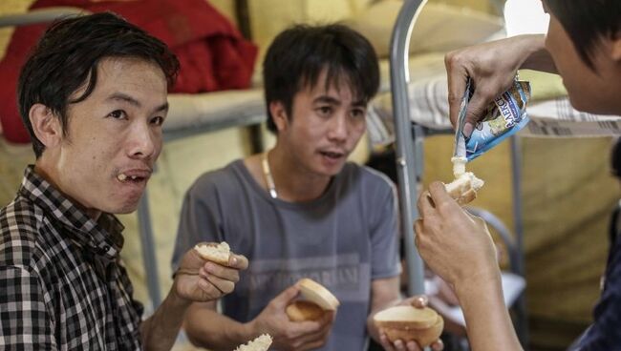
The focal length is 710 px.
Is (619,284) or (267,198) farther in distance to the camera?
(267,198)

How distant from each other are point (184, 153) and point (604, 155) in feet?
5.69

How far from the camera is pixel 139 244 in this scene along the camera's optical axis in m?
2.21

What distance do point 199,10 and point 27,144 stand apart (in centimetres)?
64

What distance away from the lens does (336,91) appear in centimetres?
153

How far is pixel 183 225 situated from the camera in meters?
1.50

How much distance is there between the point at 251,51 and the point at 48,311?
4.57 feet

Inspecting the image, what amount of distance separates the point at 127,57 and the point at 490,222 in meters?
2.15

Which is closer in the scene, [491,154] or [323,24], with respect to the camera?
[323,24]

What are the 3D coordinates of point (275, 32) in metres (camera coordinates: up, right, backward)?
(0.56, -0.14, -2.78)

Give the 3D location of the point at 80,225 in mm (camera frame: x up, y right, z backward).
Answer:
(-72, -329, -1021)

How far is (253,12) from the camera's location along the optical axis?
2.79 metres

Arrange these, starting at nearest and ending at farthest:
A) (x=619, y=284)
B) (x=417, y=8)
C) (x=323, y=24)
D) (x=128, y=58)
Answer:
(x=619, y=284), (x=128, y=58), (x=417, y=8), (x=323, y=24)

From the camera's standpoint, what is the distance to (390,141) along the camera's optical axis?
1.76 metres

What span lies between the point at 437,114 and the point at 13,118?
3.00 feet

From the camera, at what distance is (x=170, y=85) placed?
1172 mm

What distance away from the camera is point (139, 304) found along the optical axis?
1255 mm

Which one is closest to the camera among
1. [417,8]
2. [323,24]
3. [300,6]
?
[417,8]

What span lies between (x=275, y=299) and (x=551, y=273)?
87.8 inches

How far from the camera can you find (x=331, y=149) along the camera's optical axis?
1.54m

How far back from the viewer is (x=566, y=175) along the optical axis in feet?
10.1

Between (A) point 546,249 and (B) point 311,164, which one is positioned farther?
(A) point 546,249

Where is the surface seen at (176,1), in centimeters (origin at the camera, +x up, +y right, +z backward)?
(47, -36, -191)
